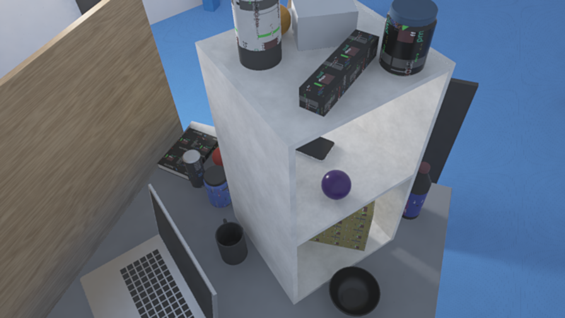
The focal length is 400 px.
Question: How far is the box at pixel (338,72) from me, looking through this camera?
Answer: Depth: 61.2 centimeters.

Question: distance camera the jar at pixel (407,36)
Answer: Depth: 60.1 centimeters.

Question: depth from camera for the book at pixel (186,144)
Answer: 137.9 centimeters from the camera.

Question: Estimate the true distance between the jar at pixel (407,36) and pixel (383,130).
Answer: Roughly 34.9 centimeters in a straight line.

Question: What depth would a depth sensor at the camera report for pixel (234,42)?
Answer: It's roughly 74.5 centimeters from the lens.

Question: Tell me the distance from the viewpoint to pixel (480,165).
Answer: Its depth is about 245.7 centimeters.

Question: Where along the depth axis is pixel (383,130), counting from the camera?
Answer: About 92.6 centimeters from the camera.

